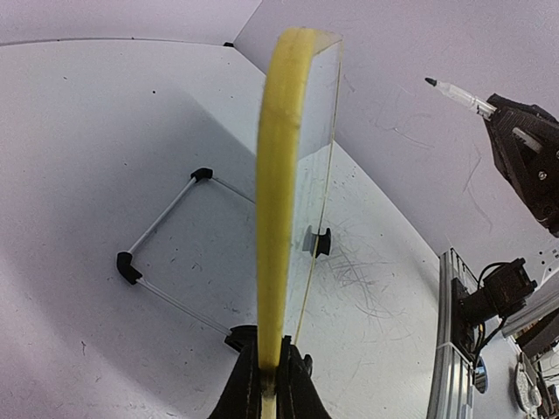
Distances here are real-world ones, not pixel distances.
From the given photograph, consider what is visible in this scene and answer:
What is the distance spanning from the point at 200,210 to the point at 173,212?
3.0 centimetres

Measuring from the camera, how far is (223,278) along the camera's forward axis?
0.251 meters

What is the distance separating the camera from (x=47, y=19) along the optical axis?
292 mm

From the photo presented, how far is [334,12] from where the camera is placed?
1.858ft

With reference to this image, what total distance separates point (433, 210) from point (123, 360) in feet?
2.124

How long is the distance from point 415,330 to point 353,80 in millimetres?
513

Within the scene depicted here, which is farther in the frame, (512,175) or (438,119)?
(438,119)

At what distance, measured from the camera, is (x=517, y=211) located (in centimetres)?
50.2

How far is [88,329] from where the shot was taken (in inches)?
6.20

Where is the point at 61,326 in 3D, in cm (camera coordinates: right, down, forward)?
(-13.5, 7.9, 14.7)

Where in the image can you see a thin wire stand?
(162, 216)

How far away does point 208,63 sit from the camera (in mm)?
522

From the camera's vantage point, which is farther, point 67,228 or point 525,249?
point 525,249

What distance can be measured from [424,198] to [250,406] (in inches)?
25.56

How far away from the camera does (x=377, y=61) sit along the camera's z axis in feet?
1.849

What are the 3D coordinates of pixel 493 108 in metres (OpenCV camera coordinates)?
(0.141, -0.061, 0.146)

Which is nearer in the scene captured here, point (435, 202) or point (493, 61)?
point (493, 61)

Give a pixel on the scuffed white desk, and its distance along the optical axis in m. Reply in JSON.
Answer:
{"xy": [79, 157], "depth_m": 0.232}

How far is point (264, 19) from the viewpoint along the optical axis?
0.652 metres
